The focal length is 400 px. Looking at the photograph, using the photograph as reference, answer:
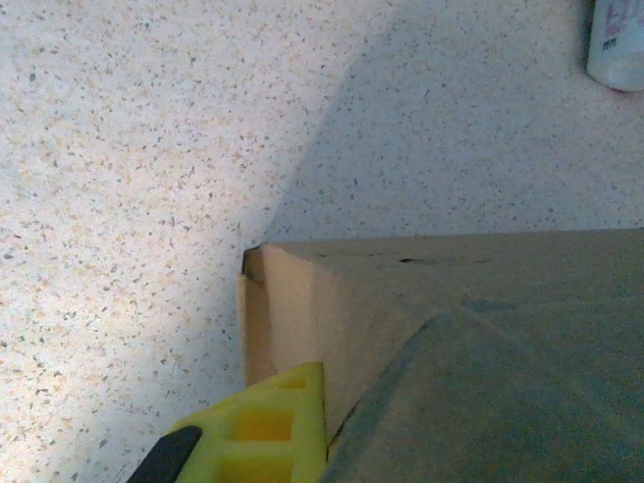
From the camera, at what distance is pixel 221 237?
0.247 metres

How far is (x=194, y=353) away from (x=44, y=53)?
20.5 cm

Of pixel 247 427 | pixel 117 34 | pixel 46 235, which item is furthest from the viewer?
pixel 117 34

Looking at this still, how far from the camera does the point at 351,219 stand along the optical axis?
0.273 metres

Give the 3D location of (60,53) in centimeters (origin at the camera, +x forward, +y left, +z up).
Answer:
(24.4, 16.3, 11.7)

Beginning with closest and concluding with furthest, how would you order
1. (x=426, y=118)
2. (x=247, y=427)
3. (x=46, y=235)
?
(x=247, y=427), (x=46, y=235), (x=426, y=118)

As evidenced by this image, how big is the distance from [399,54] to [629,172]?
23.7cm

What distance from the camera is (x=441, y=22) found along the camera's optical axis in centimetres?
33.3

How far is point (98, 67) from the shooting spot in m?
0.248

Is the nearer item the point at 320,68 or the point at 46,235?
the point at 46,235

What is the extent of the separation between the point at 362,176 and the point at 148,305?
162 millimetres

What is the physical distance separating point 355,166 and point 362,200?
0.082 ft

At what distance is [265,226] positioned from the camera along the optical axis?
256mm

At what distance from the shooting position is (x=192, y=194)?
0.247 meters

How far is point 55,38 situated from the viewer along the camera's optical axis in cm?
24.5

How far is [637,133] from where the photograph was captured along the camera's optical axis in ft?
1.213

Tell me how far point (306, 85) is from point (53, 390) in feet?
0.803

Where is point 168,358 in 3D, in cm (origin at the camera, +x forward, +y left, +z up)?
(22.4, 8.7, -6.6)

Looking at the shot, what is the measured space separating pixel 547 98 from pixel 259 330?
0.320m

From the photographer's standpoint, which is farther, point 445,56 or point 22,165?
point 445,56

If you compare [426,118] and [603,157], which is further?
[603,157]

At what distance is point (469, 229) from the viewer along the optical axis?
0.977ft

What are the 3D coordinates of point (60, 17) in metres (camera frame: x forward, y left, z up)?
(0.248, 0.166, 0.142)
